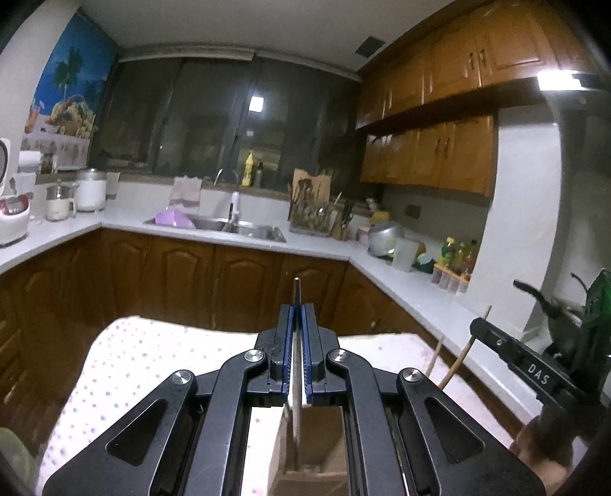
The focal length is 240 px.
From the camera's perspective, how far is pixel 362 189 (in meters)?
1.914

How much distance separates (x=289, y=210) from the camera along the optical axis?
1551mm

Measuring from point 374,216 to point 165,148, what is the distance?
1.744 metres

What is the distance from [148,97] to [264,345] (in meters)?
2.265

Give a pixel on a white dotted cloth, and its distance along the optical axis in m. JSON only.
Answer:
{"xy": [145, 366], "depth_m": 0.331}

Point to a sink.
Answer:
(248, 229)

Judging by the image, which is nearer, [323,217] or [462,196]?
[462,196]

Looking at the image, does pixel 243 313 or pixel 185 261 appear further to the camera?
pixel 243 313

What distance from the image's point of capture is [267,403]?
0.065m

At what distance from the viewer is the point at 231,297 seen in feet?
4.050

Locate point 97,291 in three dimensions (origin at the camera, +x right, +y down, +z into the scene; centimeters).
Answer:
(-114.7, 23.9, 100.5)

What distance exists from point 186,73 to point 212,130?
0.653 meters

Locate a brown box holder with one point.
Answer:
[306, 450]

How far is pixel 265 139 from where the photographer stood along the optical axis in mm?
1711

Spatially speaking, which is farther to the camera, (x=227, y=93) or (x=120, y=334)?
(x=227, y=93)

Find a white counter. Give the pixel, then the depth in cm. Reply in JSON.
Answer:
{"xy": [405, 282], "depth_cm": 97.1}

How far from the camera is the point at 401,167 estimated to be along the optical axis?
1.285 meters

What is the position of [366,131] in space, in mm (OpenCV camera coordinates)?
(575, -952, 1641)

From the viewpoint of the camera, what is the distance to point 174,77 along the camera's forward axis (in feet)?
4.645

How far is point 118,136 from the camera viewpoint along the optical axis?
1.436 metres

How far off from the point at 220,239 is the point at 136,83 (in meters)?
1.778

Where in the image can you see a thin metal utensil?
(297, 294)

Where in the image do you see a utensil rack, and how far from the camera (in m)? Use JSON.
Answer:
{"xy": [313, 213], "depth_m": 1.573}
